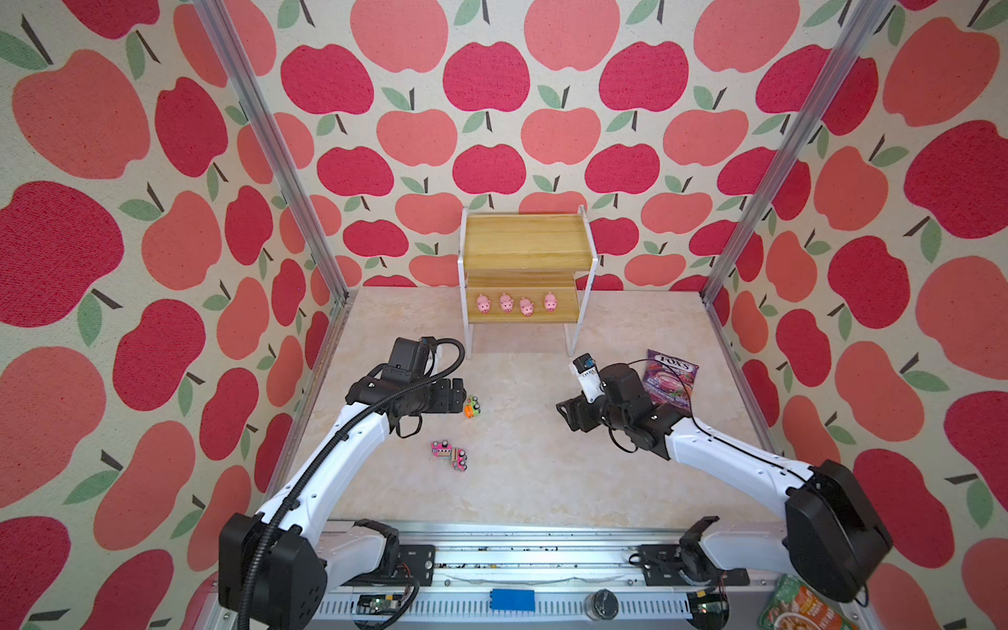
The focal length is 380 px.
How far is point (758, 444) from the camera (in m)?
0.921
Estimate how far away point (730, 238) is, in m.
1.105
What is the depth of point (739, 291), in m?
1.120
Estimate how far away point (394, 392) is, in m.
0.562
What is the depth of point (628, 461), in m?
0.898
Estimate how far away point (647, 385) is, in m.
0.995
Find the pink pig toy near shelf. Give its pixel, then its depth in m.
(550, 301), 0.963 m
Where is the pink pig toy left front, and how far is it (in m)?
(483, 303), 0.958 m
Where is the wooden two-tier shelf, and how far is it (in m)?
(529, 267), 0.823 m
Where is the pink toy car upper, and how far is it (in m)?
(443, 450), 0.882 m
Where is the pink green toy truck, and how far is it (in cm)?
(459, 456), 87.4 cm
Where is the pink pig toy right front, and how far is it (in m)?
(506, 302), 0.959 m
